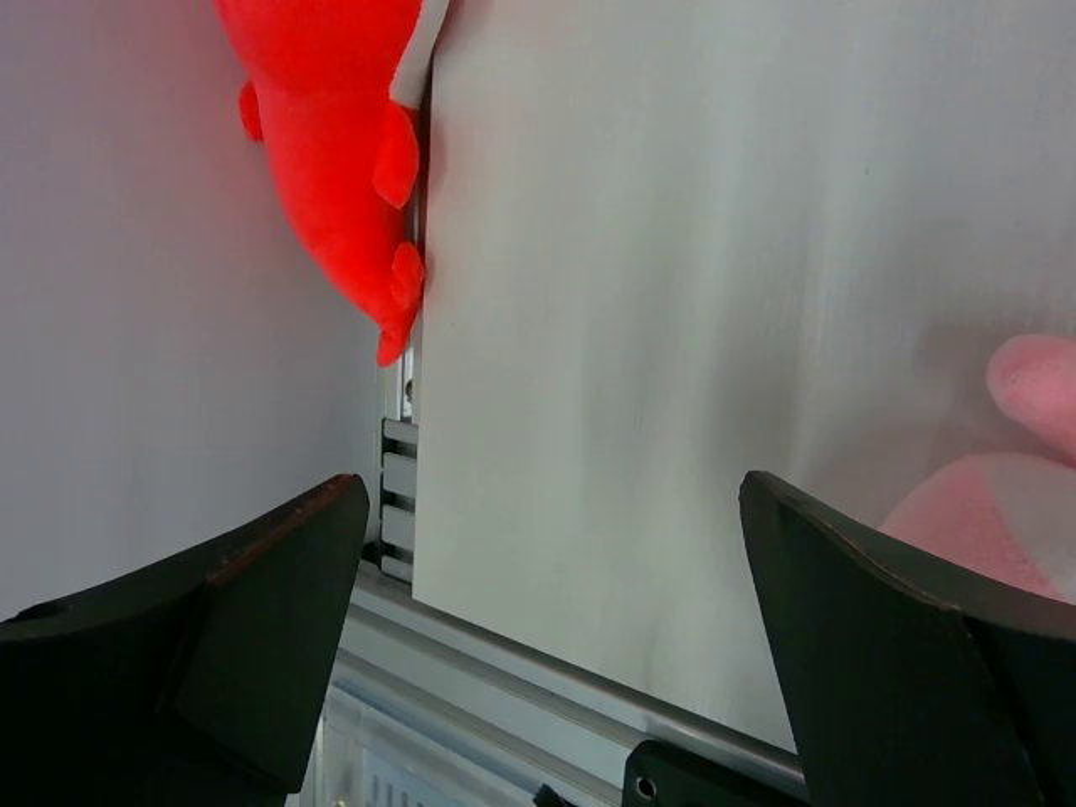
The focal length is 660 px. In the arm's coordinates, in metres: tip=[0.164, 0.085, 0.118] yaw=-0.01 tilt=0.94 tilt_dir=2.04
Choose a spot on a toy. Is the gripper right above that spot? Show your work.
Toy: at (330, 96)
Going straight down, the gripper lands at: (711, 437)
Error right in the picture ~ -0.144 m
Error up in the picture ~ 0.138 m
Picture right, in the arm's axes = (cos(yaw), sin(yaw)) = (cos(-0.01), sin(-0.01)) = (1.000, -0.010)
Picture up, in the arm's axes = (-sin(yaw), cos(yaw)) = (0.010, 1.000)
Move = error right * picture right + error up * picture up = -0.144 * (1.000, -0.010) + 0.138 * (0.010, 1.000) = (-0.143, 0.139) m
Goal = tip + move = (0.164, 0.085) + (-0.143, 0.139) = (0.021, 0.224) m
Length of the move = sqrt((-0.143)**2 + 0.139**2) = 0.199 m
Lined up (within 0.02 m)? 0.199 >= 0.02, so no
